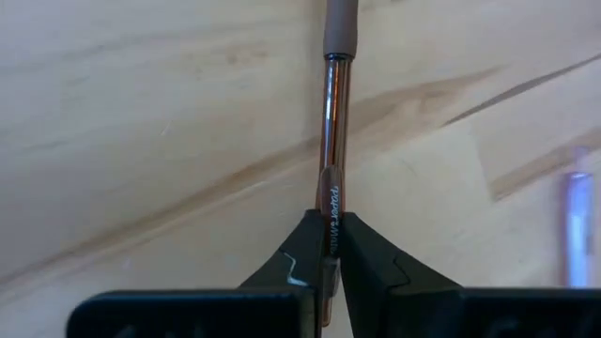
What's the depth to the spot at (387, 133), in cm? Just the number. 12.5
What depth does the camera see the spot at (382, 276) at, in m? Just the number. 0.062
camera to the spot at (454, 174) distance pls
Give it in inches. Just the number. 5.3
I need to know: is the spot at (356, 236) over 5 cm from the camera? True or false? true
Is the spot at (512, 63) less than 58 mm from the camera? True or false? false
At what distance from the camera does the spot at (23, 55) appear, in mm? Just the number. 93
